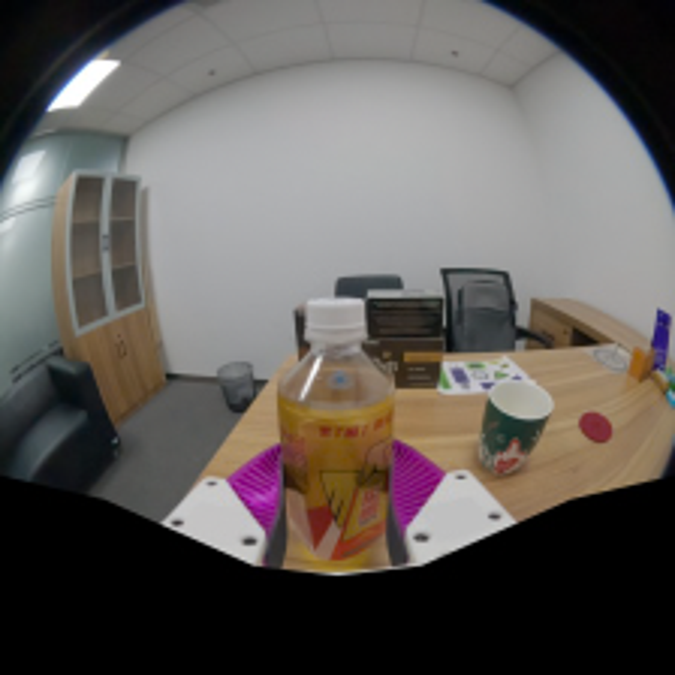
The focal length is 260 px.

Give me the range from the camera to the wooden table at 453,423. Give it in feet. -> 1 ft.
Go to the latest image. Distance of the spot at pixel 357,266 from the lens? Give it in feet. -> 5 ft.
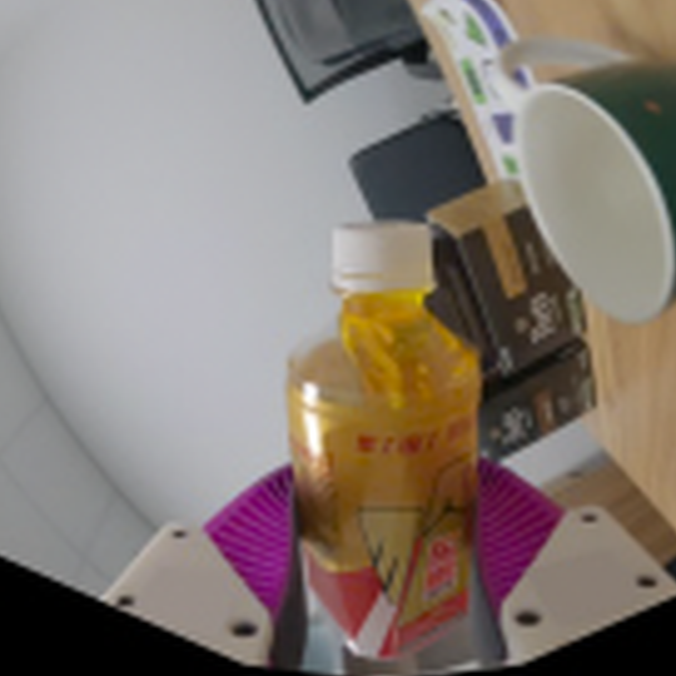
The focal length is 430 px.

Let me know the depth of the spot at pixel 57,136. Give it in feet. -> 4 ft.
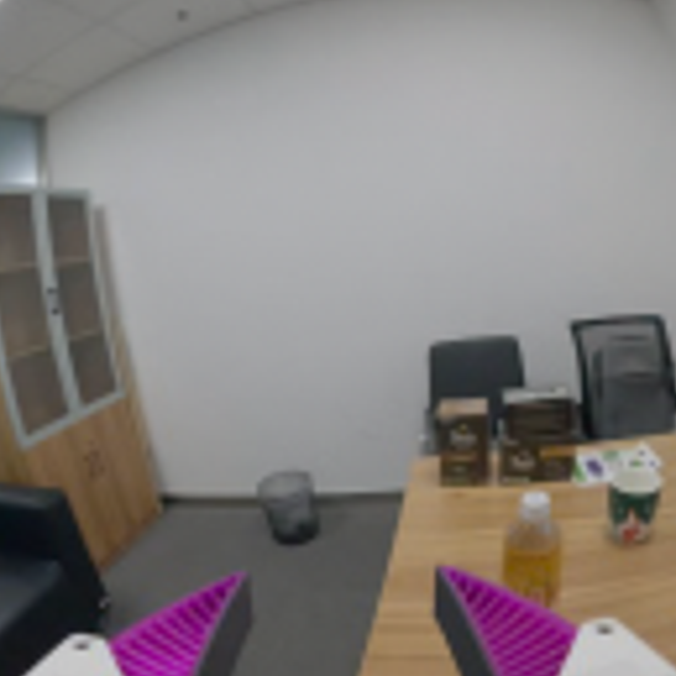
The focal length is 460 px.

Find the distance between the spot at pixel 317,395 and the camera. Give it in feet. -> 7 ft.
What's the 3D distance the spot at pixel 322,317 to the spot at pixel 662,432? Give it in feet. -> 5 ft.
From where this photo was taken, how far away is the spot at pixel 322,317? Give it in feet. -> 7 ft.
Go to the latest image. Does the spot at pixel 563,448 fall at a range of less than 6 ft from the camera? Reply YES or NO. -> YES.
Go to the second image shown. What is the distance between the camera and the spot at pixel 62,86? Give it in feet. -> 4 ft.
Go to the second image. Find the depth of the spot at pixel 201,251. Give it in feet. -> 5 ft.
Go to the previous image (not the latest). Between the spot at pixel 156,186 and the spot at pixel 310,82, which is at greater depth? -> The spot at pixel 156,186.
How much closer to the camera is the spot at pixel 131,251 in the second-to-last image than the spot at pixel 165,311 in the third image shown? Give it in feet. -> 3 ft.
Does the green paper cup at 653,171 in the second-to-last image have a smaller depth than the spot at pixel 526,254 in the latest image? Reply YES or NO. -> YES.
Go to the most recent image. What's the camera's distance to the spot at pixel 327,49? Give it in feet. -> 6 ft.
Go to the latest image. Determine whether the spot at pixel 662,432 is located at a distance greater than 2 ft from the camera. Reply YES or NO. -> YES.
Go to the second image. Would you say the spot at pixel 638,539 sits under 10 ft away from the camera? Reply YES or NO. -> YES.
